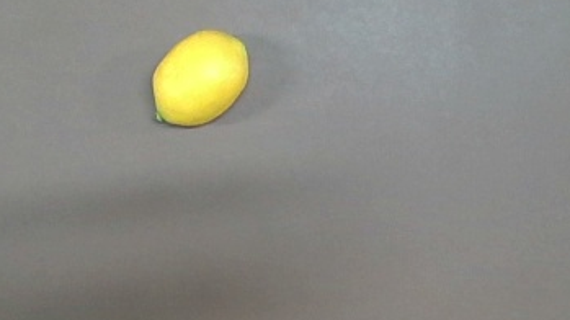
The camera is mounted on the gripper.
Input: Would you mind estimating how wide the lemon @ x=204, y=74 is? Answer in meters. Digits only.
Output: 0.072
